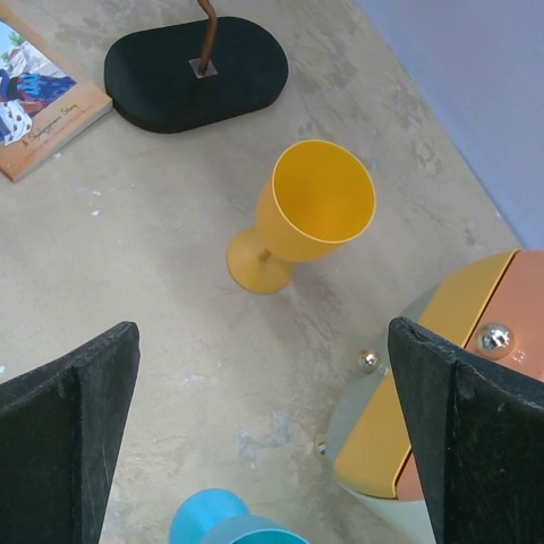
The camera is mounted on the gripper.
Knock the blue cup at (230, 521) into the yellow cup at (316, 204): which way does the yellow cup at (316, 204) go on camera, right or left?
(A) right
(B) left
(A)

To have a horizontal scan of the image reach the yellow cup at (316, 204) only after the blue cup at (230, 521), should it begin at the left or right edge?
(A) left
(B) right
(A)

